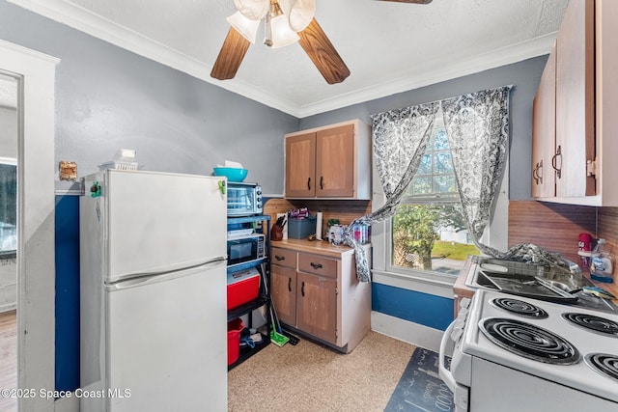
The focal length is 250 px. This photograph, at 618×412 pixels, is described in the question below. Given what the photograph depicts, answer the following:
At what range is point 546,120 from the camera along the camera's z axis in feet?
4.57

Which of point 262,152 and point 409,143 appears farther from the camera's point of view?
point 262,152

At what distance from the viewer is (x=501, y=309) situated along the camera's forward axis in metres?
1.13

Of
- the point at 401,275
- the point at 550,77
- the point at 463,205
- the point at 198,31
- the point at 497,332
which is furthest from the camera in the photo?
the point at 401,275

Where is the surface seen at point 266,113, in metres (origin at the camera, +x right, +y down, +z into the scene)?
(-0.49, -1.06, 2.83)

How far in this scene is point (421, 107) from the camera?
2279 mm

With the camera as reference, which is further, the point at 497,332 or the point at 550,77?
the point at 550,77

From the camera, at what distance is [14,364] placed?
81.7 inches

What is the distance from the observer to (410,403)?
1.72 m

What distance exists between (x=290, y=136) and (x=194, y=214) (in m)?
1.73

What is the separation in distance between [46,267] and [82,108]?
3.36 ft

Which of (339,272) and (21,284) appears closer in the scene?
(21,284)

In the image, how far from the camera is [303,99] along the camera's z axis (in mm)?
2961

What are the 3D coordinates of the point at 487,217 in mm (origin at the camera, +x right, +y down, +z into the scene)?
(1425, 93, 1986)

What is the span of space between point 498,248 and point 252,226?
2174 millimetres

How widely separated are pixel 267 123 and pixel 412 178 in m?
1.69

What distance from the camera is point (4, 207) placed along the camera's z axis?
9.61 ft

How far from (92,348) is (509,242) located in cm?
293

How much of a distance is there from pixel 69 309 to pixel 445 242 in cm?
294

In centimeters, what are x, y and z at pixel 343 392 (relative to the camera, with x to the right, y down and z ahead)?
(25, 137, 183)

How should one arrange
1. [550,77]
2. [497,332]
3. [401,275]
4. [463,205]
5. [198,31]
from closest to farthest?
[497,332] < [550,77] < [198,31] < [463,205] < [401,275]

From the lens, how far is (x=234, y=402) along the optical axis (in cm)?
175

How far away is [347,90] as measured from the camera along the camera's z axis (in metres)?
2.68
